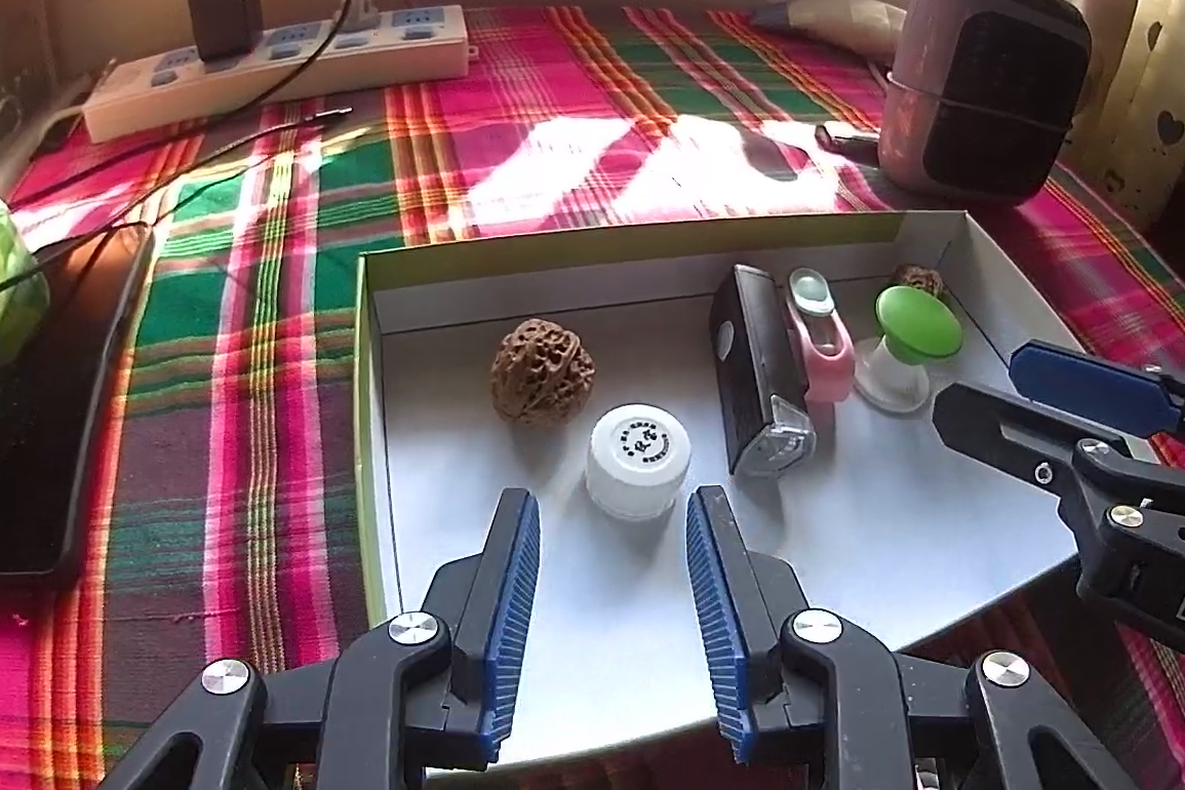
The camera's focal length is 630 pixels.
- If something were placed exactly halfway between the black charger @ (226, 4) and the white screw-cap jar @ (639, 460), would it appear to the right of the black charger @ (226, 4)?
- Yes
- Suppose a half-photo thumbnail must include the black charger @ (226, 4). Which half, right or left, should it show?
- Left
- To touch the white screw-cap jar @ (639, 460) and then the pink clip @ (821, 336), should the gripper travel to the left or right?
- Right
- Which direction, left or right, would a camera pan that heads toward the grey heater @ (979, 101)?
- Right
